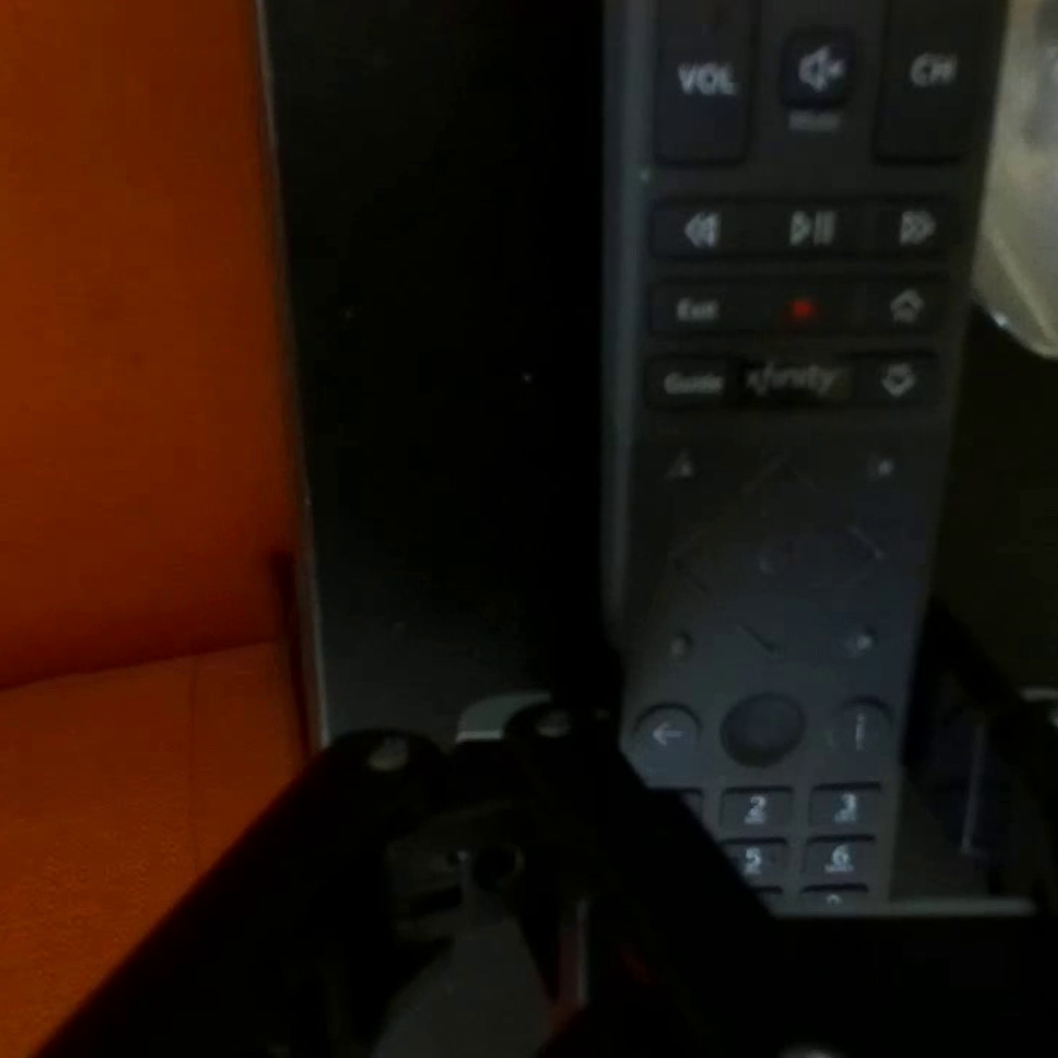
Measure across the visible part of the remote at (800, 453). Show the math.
True span ≈ 4.4 cm
Edge pixels: (603, 451), (948, 455)
Span in the image = √((948 - 603)² + (455 - 451)²) = 345 px
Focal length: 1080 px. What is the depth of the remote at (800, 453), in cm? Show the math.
Depth = focal length × true span / span in the image = 1080 × 4.4 / 345 = 13.8 cm
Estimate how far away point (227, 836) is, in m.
0.507
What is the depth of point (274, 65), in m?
0.144
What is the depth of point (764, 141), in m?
0.120
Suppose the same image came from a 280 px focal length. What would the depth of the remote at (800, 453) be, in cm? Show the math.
Depth = focal length × true span / span in the image = 280 × 4.4 / 345 = 3.6 cm
